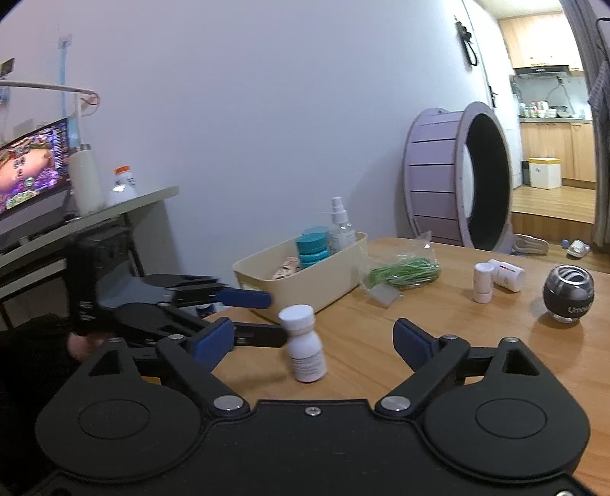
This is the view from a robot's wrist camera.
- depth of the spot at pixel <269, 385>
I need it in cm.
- 27.1 centimeters.
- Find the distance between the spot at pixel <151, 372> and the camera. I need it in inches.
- 3.1 inches.
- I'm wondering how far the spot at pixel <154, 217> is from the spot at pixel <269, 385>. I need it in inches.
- 29.2 inches.
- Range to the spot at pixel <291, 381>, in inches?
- 10.7 inches.
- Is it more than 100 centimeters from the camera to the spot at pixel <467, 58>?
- Yes.
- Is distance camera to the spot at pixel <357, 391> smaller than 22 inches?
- Yes.
